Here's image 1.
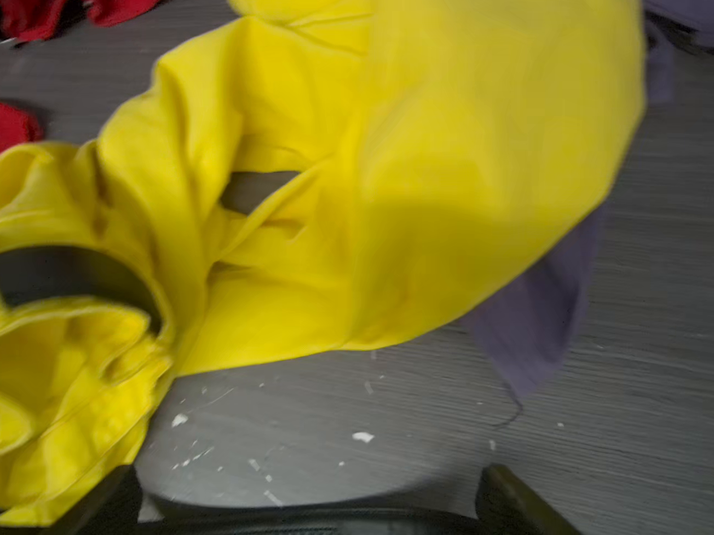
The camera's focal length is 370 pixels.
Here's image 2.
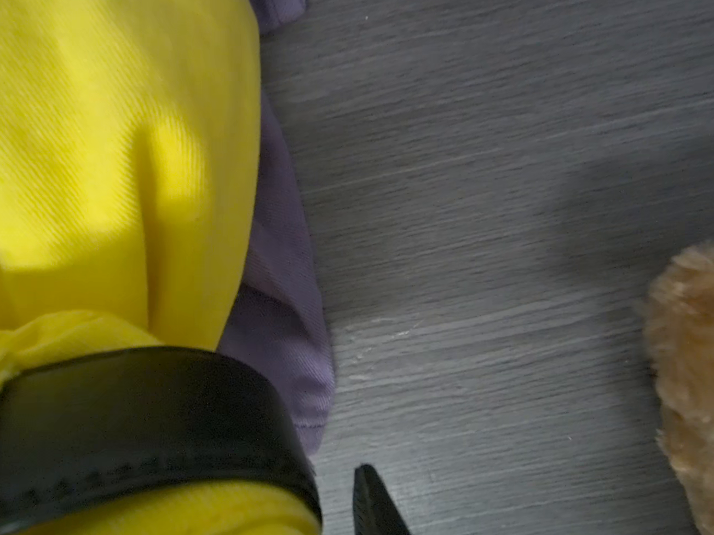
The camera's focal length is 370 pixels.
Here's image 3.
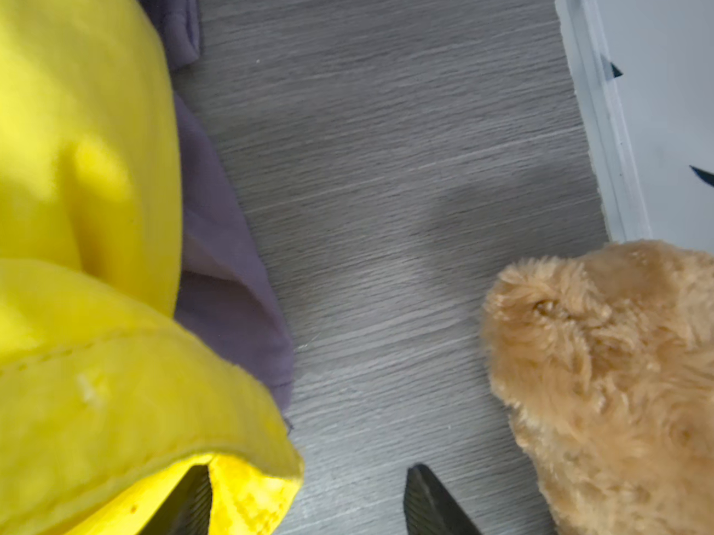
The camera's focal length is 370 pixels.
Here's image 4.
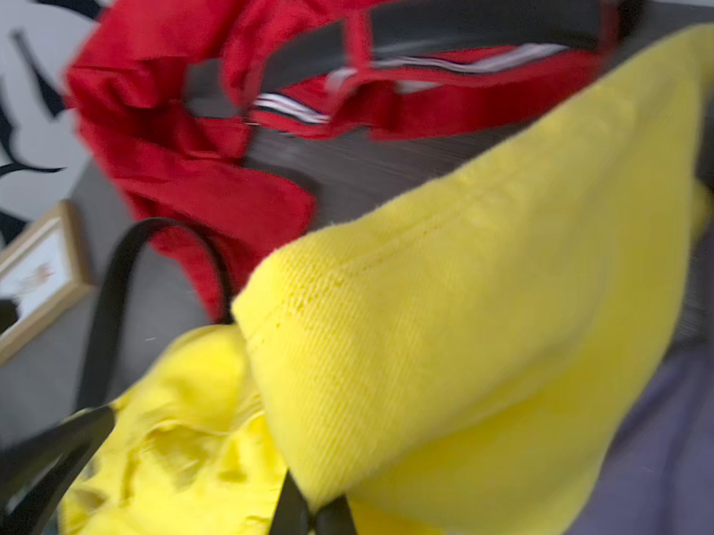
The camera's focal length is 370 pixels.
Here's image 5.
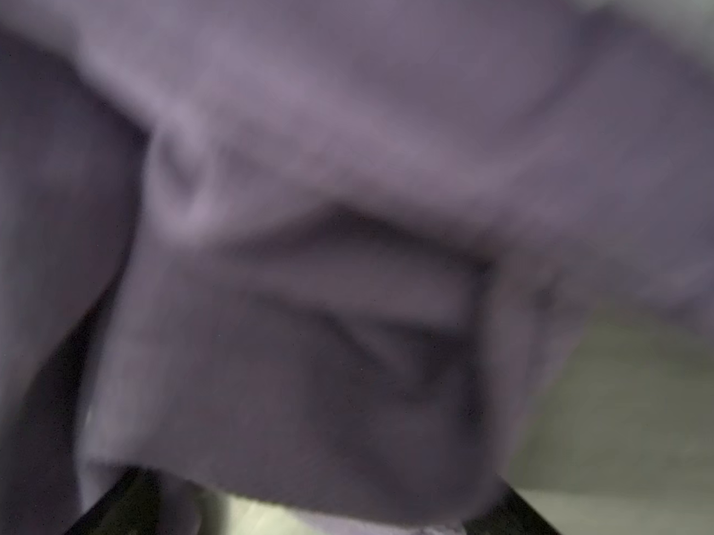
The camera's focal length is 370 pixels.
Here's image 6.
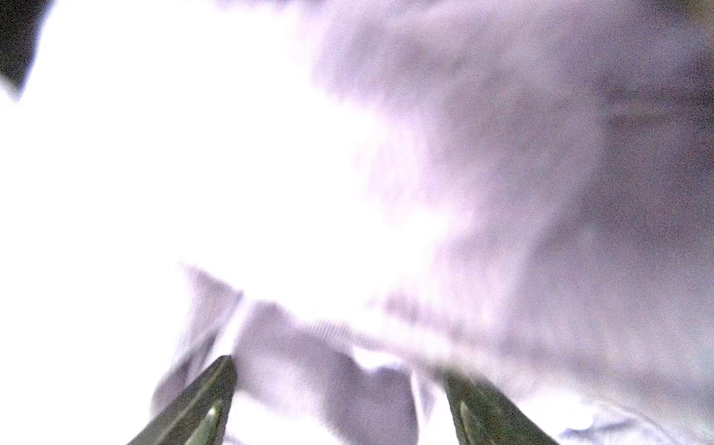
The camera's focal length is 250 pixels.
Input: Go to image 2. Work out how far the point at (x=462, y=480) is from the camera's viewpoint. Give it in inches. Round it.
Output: 7
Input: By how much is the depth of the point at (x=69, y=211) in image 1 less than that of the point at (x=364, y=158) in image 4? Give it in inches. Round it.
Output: 9
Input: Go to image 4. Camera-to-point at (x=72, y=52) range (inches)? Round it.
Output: 19
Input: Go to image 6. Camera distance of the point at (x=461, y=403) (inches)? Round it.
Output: 3
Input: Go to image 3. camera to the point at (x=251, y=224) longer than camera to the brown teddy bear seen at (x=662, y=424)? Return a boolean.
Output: True
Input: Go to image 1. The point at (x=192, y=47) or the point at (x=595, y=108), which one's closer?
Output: point at (x=595, y=108)
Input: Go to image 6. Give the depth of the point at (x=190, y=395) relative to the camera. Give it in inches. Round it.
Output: 3
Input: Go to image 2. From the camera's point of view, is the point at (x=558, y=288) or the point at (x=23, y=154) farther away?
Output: point at (x=558, y=288)
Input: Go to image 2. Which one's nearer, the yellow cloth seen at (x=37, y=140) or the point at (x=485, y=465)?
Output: yellow cloth seen at (x=37, y=140)
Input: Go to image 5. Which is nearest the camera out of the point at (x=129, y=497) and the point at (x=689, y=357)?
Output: point at (x=129, y=497)
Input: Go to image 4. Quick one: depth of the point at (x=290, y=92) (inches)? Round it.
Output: 12
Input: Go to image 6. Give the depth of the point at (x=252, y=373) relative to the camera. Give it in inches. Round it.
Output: 5
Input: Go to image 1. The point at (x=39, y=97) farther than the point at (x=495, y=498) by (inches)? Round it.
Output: 10
